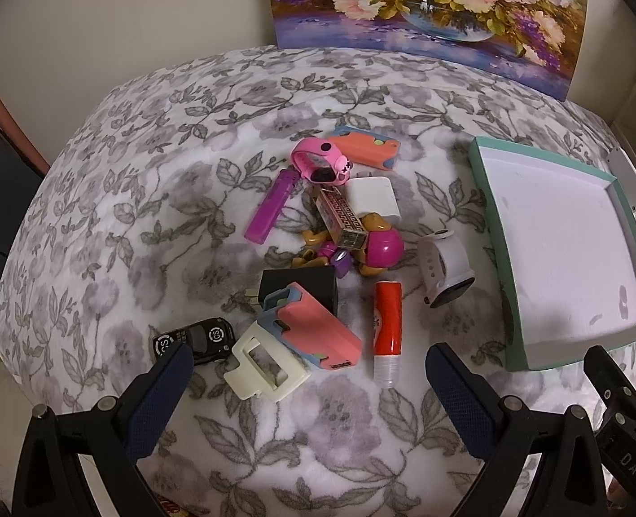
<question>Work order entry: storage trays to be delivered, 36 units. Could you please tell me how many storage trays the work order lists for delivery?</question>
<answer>The work order lists 36 units.</answer>
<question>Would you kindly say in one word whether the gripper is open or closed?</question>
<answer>Open</answer>
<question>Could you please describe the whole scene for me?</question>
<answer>A table covered with a grey floral cloth holds a cluster of small items, including a pink watch, a white watch, a black key fob and a red tube. A white tray with a green rim sits to the right, and a colourful flower painting stands at the back. Black robot gripper fingers reach in from the bottom of the view.</answer>
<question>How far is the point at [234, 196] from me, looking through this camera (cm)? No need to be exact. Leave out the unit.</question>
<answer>26</answer>
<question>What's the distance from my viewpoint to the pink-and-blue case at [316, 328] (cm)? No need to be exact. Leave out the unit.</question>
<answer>16</answer>
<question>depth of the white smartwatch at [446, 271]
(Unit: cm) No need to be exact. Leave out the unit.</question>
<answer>16</answer>
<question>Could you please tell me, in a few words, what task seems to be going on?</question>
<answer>Sorting small items into a tray</answer>
